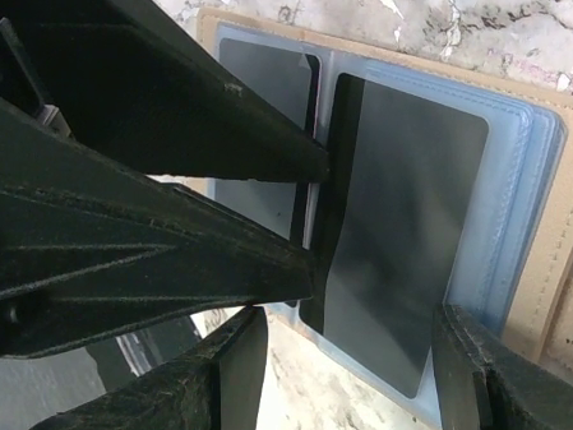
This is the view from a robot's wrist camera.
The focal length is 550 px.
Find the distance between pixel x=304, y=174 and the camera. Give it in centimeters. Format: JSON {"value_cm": 16.9}
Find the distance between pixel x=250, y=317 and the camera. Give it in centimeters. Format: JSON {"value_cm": 13.3}
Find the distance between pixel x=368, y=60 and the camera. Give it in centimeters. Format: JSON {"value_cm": 15.8}
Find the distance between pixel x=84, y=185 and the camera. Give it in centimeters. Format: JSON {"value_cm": 11.6}
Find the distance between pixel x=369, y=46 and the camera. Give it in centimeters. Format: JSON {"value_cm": 16.2}
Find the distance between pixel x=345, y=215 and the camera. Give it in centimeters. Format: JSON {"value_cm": 17.1}
